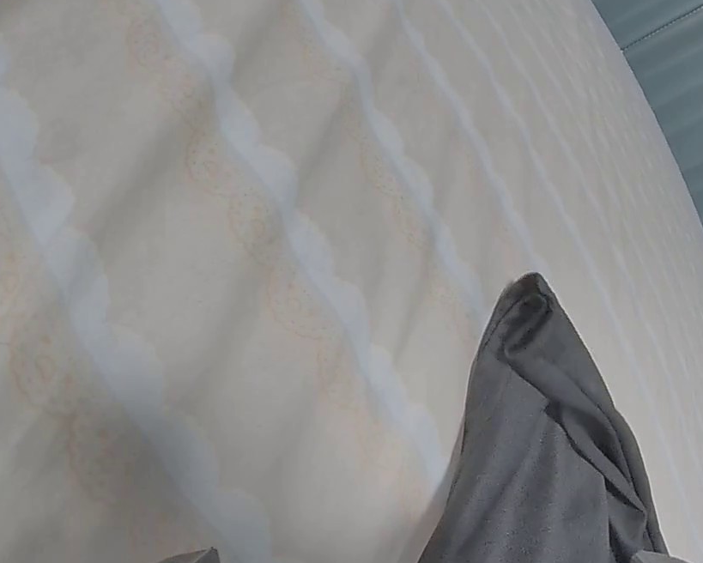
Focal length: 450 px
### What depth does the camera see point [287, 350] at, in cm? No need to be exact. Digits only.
14

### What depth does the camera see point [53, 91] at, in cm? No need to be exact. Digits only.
12

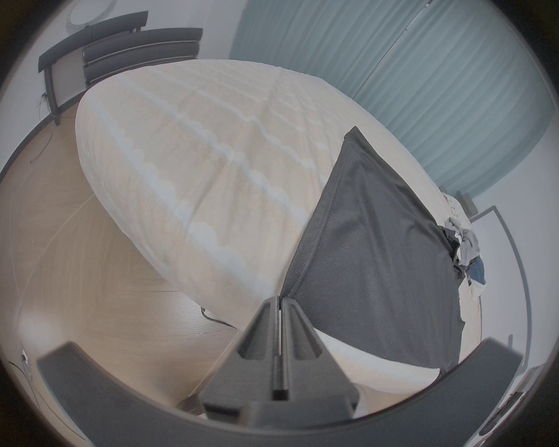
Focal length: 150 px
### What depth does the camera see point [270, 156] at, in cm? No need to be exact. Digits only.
17

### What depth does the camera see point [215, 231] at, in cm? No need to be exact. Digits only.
11

